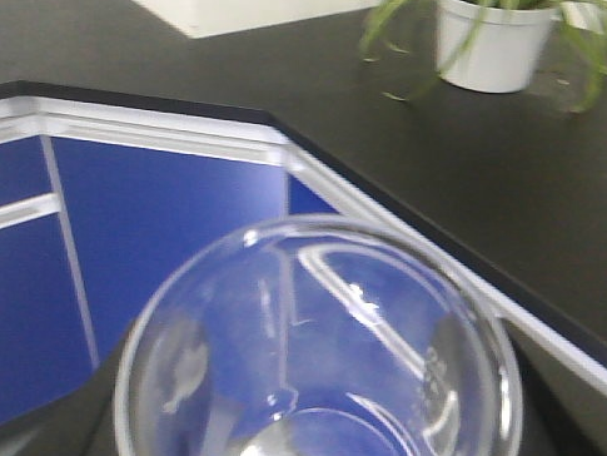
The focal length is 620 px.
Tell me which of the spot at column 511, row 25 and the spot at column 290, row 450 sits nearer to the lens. spot at column 290, row 450
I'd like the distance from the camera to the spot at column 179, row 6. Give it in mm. 1072
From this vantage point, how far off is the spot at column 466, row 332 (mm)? 105
